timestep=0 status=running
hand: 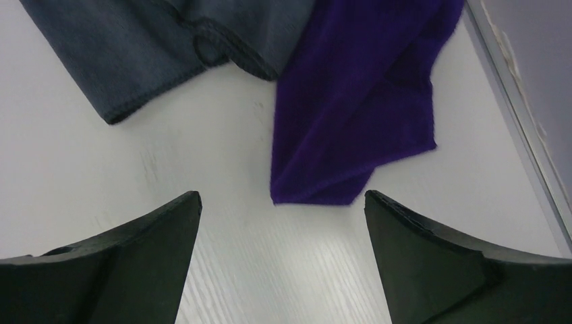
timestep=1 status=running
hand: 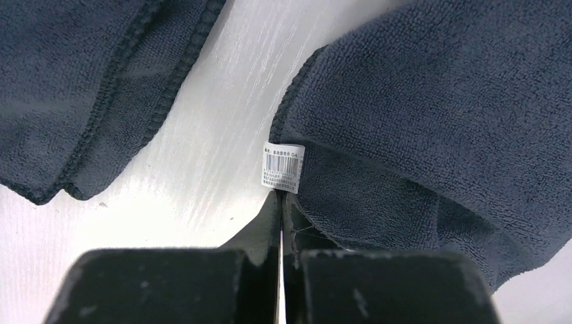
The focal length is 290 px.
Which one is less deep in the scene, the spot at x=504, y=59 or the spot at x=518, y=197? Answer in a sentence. Of the spot at x=504, y=59 and the spot at x=518, y=197, the shallower in depth is the spot at x=504, y=59.
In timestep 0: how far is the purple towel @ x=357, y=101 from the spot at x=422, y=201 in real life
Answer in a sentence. The actual distance between the spot at x=422, y=201 and the purple towel @ x=357, y=101 is close to 95 millimetres.
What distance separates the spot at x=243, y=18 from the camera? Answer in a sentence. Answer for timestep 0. In camera coordinates, the spot at x=243, y=18 has a depth of 198 millimetres.
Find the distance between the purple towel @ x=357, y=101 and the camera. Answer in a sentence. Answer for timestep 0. The camera depth at the purple towel @ x=357, y=101 is 185 millimetres.
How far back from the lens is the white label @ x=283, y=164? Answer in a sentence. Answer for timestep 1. The z-distance from the camera to the white label @ x=283, y=164 is 136 millimetres.
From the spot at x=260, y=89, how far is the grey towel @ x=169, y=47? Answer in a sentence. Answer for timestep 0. The 3D distance between the spot at x=260, y=89 and the grey towel @ x=169, y=47 comes to 73 millimetres.
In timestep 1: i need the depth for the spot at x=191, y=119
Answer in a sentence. The spot at x=191, y=119 lies at roughly 132 millimetres from the camera.
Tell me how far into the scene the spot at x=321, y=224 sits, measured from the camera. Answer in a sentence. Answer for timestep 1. The spot at x=321, y=224 appears at a camera distance of 146 millimetres.
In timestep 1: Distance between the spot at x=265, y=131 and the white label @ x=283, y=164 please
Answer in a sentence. The 3D distance between the spot at x=265, y=131 and the white label @ x=283, y=164 comes to 17 millimetres.
